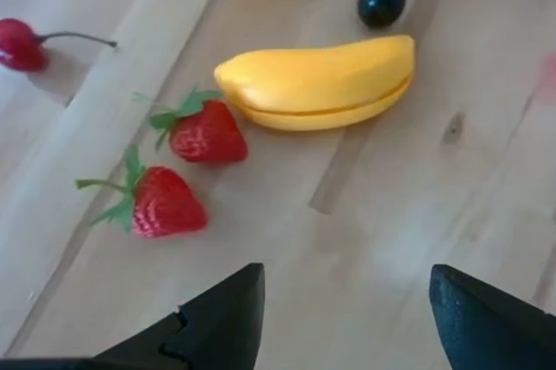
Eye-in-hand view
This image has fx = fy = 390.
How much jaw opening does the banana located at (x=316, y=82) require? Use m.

approximately 0.035 m

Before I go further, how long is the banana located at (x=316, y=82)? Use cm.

approximately 8.6 cm

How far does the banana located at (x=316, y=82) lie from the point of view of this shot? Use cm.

approximately 16.4 cm

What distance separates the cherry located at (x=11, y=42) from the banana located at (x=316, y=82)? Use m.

approximately 0.147 m

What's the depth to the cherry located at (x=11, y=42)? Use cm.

approximately 18.0 cm

